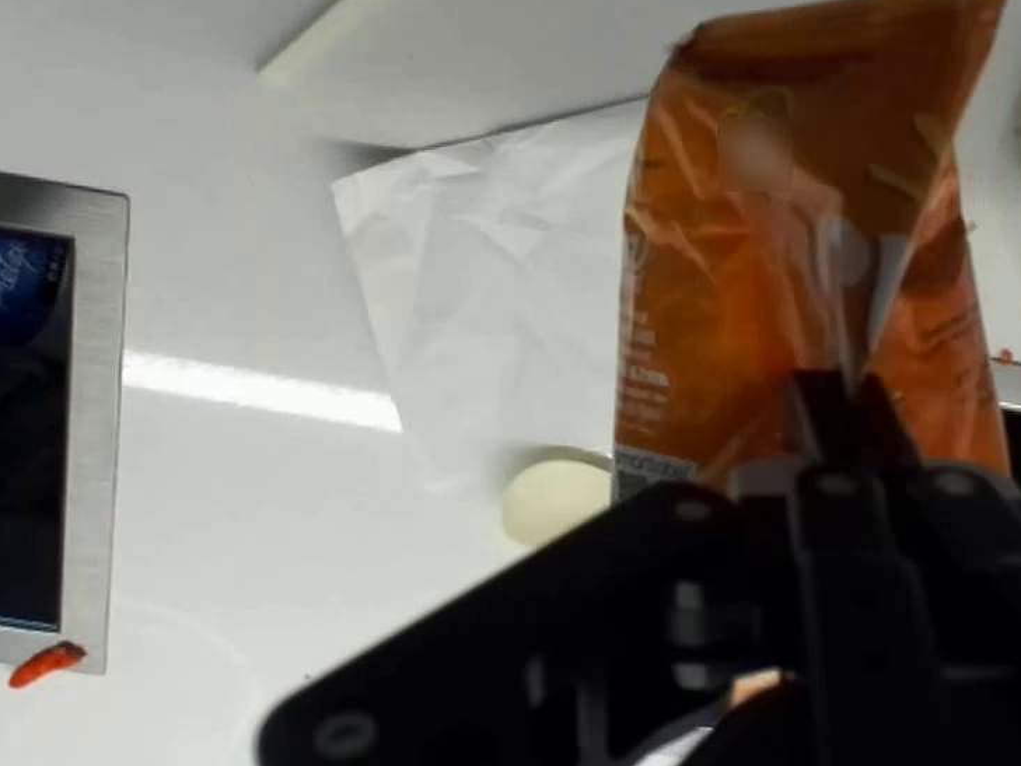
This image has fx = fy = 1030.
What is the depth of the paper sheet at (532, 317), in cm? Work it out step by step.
Actual size ≈ 11.4 cm
Opposite edges: (486, 138), (565, 446)
Size in the image = sqrt((565 - 486)^2 + (446 - 138)^2) = 318 px
Depth = focal length * actual size / size in the image = 1030 * 11.4 / 318 = 36.9 cm
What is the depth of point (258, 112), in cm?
34.2
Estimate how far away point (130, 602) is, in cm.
39.4
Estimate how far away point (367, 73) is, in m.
0.34
